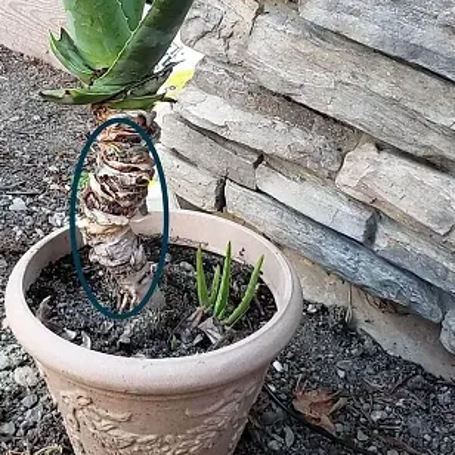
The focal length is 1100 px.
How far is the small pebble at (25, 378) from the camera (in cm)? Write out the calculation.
Edge pixels: (12, 377), (38, 377)
Real span: about 4.9 cm
Span in pixels = 38 - 12 = 26 px
Distance = focal length * real span / span in pixels = 1100 * 4.9 / 26 = 207.3 cm
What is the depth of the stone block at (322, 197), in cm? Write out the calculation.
Edge pixels: (255, 170), (372, 233)
Real span: about 26.5 cm
Span in pixels = sqrt((372 - 255)^2 + (233 - 170)^2) = 133 px
Distance = focal length * real span / span in pixels = 1100 * 26.5 / 133 = 219.2 cm
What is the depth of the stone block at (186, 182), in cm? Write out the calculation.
Edge pixels: (156, 146), (223, 186)
Real span: about 17.1 cm
Span in pixels = sqrt((223 - 156)^2 + (186 - 146)^2) = 78 px
Distance = focal length * real span / span in pixels = 1100 * 17.1 / 78 = 241.2 cm
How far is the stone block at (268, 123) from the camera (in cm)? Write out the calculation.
Edge pixels: (188, 85), (342, 161)
Real span: about 34.9 cm
Span in pixels = sqrt((342 - 188)^2 + (161 - 85)^2) = 172 px
Distance = focal length * real span / span in pixels = 1100 * 34.9 / 172 = 223.2 cm
